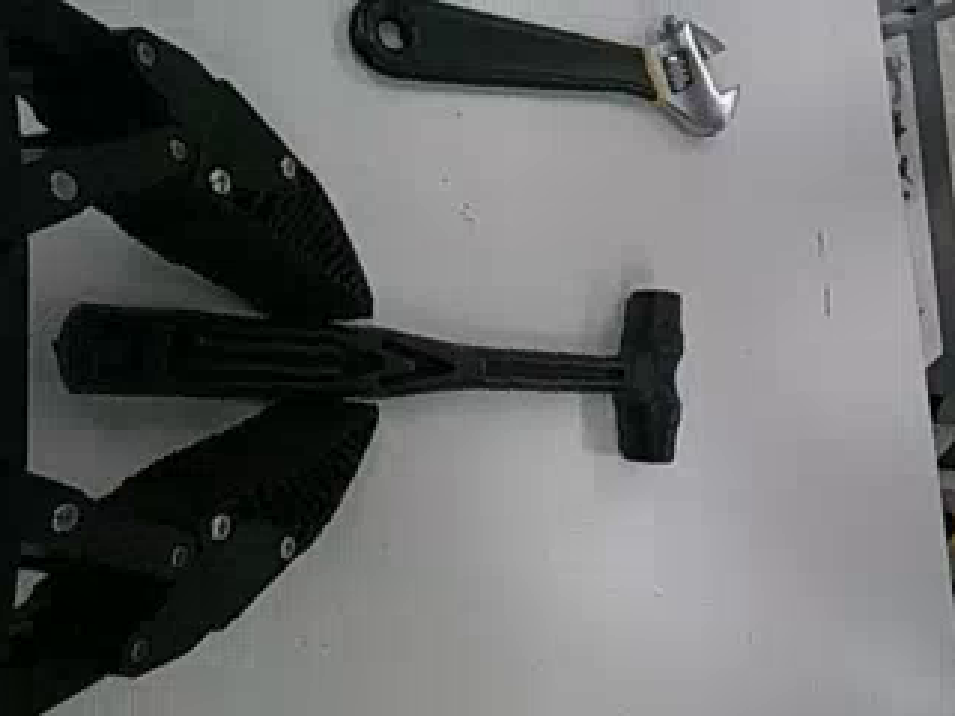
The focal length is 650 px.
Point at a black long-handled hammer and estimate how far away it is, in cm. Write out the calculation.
Pixel: (517, 368)
Opposite edges: (64, 377), (675, 377)
Size in the image = 675 - 64 = 611 px
Actual size ≈ 18.3 cm
Distance from the camera = focal length * actual size / size in the image = 650 * 18.3 / 611 = 19.5 cm
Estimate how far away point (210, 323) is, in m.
0.14
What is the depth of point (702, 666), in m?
0.29
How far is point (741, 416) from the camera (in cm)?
30.5
